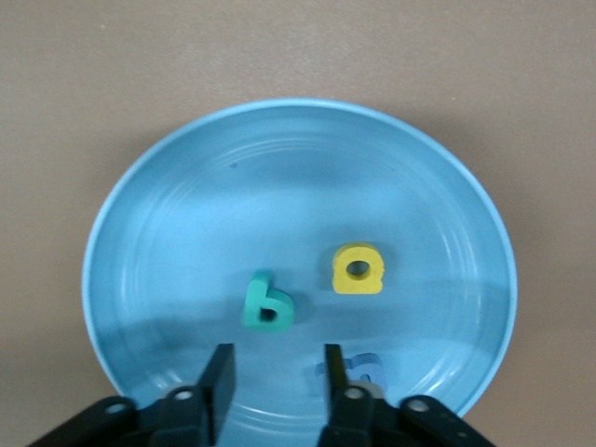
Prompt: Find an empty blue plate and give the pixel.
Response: There isn't an empty blue plate in this view.

Prompt: Give the pixel coordinates of a blue plate.
Response: (x=279, y=185)

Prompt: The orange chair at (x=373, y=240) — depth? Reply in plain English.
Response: I can't find the orange chair in this picture.

